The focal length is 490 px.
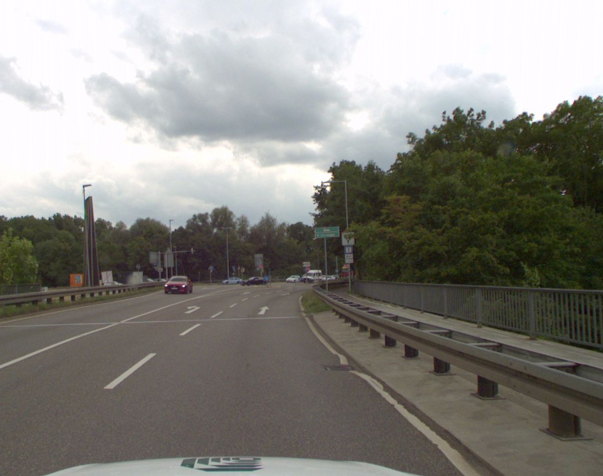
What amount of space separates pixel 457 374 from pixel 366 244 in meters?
25.4

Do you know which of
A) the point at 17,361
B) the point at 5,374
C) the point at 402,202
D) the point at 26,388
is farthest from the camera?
the point at 402,202

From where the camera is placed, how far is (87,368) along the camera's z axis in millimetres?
7194

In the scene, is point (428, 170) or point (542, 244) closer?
point (542, 244)

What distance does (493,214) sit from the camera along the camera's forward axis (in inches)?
1175

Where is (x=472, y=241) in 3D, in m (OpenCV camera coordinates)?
(8.40, 0.27, 27.00)

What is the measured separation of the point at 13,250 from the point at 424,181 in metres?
25.9

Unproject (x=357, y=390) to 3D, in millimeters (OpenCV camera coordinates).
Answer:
(694, 2001, 6579)

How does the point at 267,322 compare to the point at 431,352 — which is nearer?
the point at 431,352

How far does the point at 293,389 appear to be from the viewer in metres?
6.49

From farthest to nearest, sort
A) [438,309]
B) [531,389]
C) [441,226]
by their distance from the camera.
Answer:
1. [441,226]
2. [438,309]
3. [531,389]

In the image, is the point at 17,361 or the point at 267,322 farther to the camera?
the point at 267,322

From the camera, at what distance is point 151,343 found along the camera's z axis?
33.7ft

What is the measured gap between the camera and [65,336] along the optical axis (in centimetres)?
1088

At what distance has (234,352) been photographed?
9448 millimetres

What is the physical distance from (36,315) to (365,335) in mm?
12295

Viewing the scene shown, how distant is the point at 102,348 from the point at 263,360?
3479mm

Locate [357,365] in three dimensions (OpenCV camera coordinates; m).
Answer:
(0.88, 2.15, 8.49)

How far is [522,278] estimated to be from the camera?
27667mm

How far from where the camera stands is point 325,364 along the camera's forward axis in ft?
28.1

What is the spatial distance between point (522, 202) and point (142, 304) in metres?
22.3

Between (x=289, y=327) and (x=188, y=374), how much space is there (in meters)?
7.75

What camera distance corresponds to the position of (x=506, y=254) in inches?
1016
